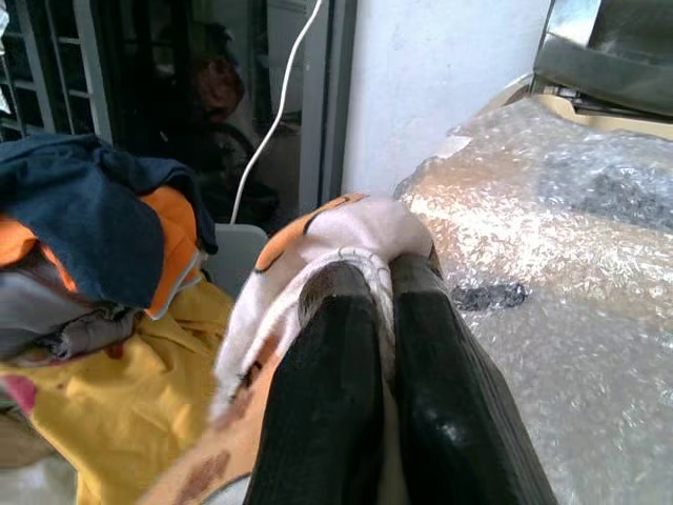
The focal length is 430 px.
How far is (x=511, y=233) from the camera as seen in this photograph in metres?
0.30

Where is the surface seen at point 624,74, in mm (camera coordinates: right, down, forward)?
(360, -218, 538)

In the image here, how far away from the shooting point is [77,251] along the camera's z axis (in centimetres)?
28.2

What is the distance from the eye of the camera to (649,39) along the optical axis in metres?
0.52

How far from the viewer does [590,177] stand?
30.3 cm

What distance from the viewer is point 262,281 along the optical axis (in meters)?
0.12

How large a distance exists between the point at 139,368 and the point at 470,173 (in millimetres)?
295

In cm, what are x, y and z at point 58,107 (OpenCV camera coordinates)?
(-73.9, -36.9, 113.1)

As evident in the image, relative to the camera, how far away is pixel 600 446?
293mm

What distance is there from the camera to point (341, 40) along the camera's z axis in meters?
0.79

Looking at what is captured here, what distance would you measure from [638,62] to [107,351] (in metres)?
0.66

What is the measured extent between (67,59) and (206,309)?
3.213 feet

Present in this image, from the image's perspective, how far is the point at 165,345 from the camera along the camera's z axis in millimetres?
364

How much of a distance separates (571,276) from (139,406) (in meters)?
0.32

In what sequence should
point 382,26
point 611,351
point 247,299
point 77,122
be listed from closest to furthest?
point 247,299, point 611,351, point 382,26, point 77,122

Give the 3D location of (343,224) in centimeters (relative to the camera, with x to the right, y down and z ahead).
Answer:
(0.1, -0.5, 10.3)

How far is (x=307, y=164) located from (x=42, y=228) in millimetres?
640

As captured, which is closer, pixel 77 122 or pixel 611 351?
pixel 611 351

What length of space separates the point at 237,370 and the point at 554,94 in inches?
23.99

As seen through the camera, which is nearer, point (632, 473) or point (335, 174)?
point (632, 473)

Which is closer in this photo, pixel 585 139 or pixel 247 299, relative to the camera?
pixel 247 299

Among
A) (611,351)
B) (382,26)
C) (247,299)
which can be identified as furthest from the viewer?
(382,26)

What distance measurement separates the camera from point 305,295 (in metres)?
0.09
